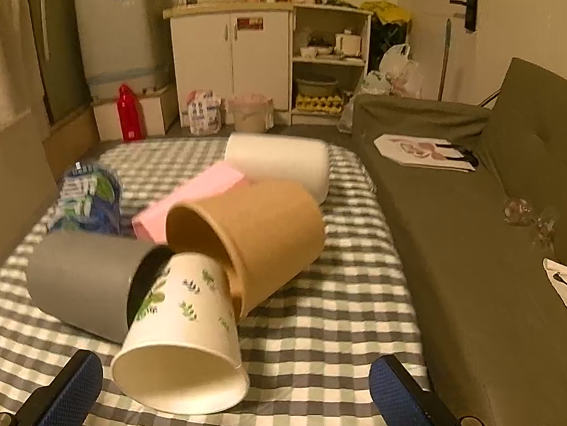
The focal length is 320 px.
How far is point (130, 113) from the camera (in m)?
1.699
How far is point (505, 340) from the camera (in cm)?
40.5
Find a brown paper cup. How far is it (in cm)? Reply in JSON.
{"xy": [264, 232], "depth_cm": 19.0}
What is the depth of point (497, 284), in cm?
49.2
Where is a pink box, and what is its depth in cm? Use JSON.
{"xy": [221, 178], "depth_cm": 26.8}
